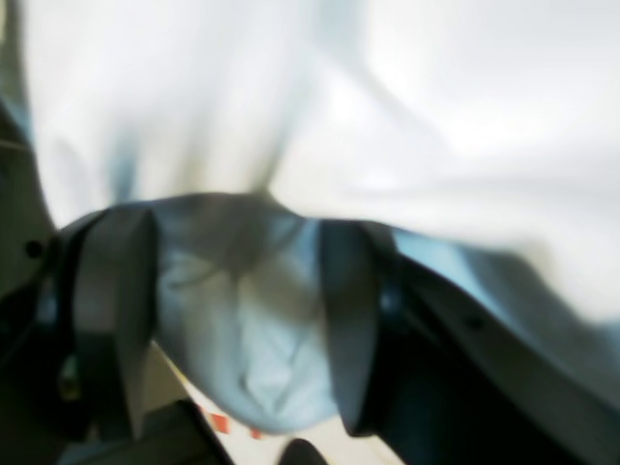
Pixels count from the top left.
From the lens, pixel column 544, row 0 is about 4 in away.
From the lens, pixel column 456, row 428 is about 3 in away.
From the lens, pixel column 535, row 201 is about 4 in away.
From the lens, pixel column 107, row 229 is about 3 in away.
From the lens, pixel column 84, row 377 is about 3 in away.
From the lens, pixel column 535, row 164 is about 4 in away.
